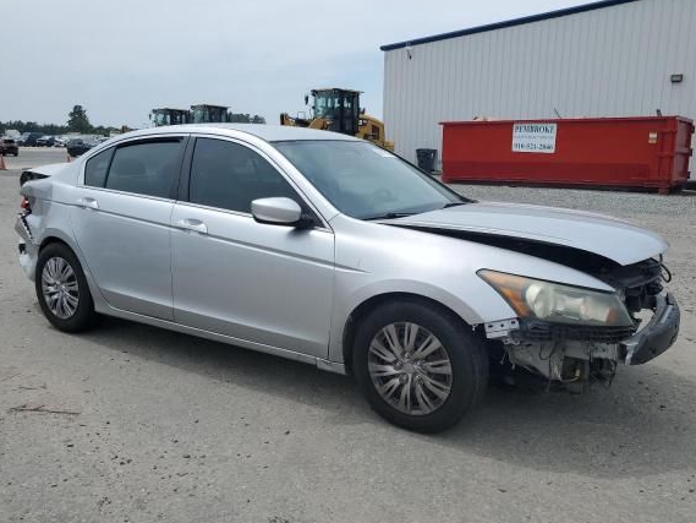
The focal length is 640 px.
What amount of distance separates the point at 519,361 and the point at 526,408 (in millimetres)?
704

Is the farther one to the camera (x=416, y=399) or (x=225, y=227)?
(x=225, y=227)

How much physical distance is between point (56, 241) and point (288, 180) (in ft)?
7.31

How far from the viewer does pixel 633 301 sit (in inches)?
138

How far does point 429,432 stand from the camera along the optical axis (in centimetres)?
335

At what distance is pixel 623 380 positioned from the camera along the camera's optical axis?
4178mm

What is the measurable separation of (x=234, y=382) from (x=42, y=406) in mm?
1106

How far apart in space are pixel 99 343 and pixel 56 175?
4.66 feet

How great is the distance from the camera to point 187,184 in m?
4.29

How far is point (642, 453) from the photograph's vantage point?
3.21 m

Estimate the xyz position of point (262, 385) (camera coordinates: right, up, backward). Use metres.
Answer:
(-0.54, -0.78, -4.07)

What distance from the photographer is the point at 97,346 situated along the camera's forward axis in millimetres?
4757

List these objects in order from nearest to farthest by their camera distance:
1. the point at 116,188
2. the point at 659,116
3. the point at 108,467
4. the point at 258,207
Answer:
1. the point at 108,467
2. the point at 258,207
3. the point at 116,188
4. the point at 659,116

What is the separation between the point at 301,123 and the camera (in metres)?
27.4

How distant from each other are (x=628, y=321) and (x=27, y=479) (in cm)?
287

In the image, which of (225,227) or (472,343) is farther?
(225,227)

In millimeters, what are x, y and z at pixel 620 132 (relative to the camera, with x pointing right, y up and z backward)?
(7341, 3455, -17282)

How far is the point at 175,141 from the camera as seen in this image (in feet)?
14.8

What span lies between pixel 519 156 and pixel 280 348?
16.8 metres

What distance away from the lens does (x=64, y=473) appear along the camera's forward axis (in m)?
2.99

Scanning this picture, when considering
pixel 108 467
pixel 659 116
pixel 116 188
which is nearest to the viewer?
pixel 108 467

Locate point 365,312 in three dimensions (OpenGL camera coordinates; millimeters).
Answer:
(93, -278, -3474)

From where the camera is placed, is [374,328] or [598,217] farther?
[598,217]
